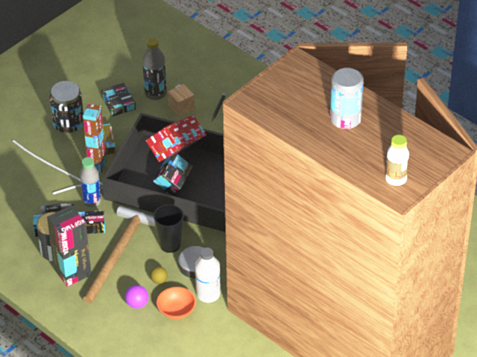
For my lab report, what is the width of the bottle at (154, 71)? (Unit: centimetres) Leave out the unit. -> 6
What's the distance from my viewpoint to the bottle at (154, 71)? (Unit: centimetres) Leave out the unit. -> 470
